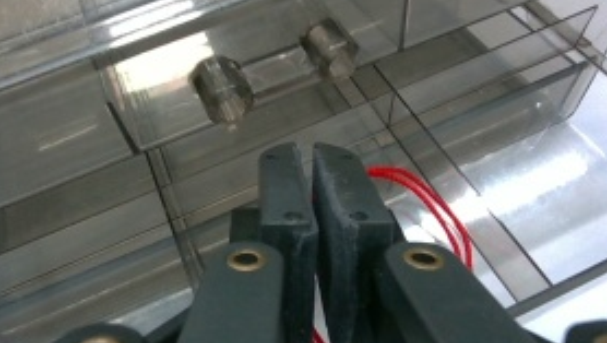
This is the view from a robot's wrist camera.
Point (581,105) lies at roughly 20 centimetres from the camera.
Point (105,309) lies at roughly 16 centimetres from the camera.
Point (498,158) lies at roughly 19 centimetres from the camera.
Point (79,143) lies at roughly 10 centimetres from the camera.
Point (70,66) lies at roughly 8 centimetres from the camera.
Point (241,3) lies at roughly 9 centimetres from the camera.
